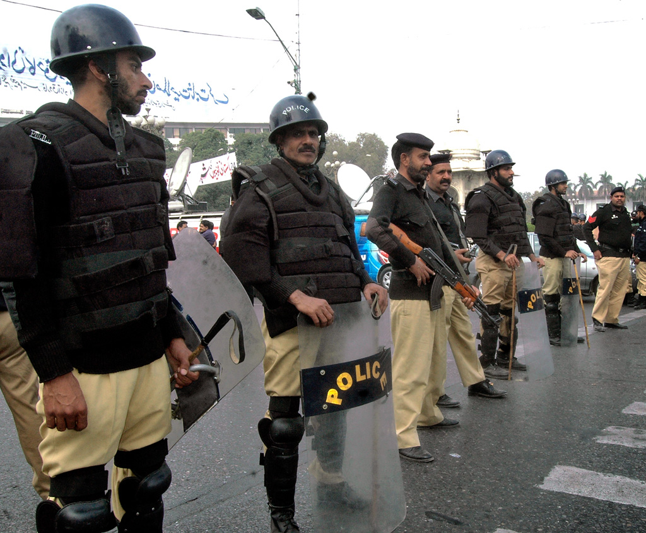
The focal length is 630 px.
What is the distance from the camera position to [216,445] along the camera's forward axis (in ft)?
13.2

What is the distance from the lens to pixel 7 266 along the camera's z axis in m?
1.63

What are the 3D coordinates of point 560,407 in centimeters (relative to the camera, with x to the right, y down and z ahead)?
(180, 107, 475)

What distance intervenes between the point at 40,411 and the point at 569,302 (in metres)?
6.19

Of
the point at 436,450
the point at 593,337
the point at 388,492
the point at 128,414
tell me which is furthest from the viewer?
the point at 593,337

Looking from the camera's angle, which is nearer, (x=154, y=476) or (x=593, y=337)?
(x=154, y=476)

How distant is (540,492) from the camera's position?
3.15m

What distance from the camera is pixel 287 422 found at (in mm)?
2600

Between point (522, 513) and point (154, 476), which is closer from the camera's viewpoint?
point (154, 476)

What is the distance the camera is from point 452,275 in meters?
4.20

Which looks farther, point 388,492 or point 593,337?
point 593,337

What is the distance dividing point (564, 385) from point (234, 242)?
3.92 metres

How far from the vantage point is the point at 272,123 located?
2871mm

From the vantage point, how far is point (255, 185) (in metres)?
2.67

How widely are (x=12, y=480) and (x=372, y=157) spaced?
248ft

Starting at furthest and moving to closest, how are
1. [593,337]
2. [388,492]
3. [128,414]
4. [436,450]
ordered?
[593,337]
[436,450]
[388,492]
[128,414]

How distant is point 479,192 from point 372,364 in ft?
12.7

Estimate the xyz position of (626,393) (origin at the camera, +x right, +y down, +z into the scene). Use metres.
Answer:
(2.48, 1.04, 5.12)

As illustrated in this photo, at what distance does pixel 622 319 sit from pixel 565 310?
3.29 metres

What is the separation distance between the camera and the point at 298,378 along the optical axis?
2648 millimetres

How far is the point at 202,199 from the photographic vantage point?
48.6 meters

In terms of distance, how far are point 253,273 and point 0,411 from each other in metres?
3.41

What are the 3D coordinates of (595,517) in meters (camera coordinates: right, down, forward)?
(1.24, 1.15, 2.86)
